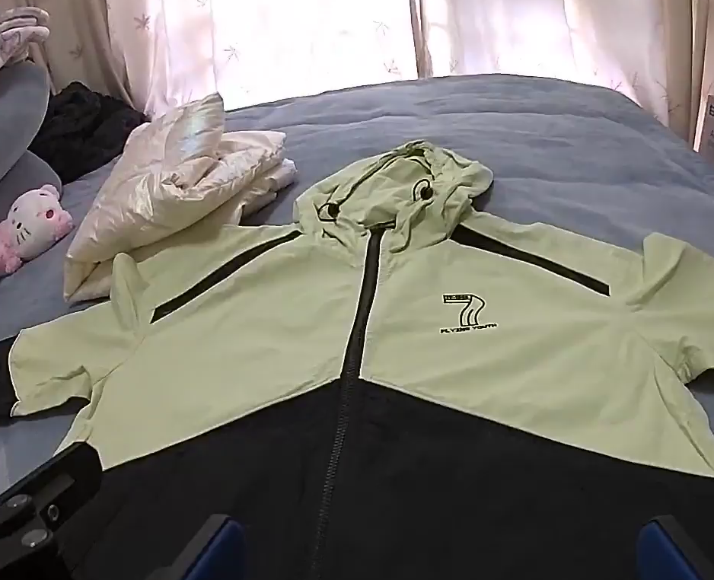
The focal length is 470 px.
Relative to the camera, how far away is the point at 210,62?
1.35 m

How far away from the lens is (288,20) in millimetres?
1262

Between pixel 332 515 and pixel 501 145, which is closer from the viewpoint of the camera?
pixel 332 515

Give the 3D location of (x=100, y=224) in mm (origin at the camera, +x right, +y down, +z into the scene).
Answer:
(-335, -100, 540)

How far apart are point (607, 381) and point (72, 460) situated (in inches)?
13.30

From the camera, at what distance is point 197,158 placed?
22.65 inches

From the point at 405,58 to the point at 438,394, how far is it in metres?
1.25

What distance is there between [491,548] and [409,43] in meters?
1.38

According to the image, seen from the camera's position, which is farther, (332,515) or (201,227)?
(201,227)

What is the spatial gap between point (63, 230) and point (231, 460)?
78.3 cm

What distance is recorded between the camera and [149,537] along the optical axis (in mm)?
264

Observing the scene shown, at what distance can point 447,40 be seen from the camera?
1240mm

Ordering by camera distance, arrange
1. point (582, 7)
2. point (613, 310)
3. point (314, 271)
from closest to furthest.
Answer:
point (613, 310) < point (314, 271) < point (582, 7)

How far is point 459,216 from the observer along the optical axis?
533 millimetres

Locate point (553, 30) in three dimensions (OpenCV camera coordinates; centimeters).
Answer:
(50.8, -78.4, 111.7)

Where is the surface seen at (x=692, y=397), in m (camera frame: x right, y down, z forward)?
(0.250, 0.072, 0.277)

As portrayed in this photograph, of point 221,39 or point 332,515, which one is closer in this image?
point 332,515

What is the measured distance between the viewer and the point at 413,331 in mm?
403

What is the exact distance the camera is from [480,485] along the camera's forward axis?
26.0cm

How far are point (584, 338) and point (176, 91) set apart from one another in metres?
1.53

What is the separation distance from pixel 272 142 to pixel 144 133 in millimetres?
226

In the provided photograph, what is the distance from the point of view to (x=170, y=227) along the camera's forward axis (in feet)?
1.76

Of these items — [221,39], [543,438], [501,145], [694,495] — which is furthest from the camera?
[221,39]
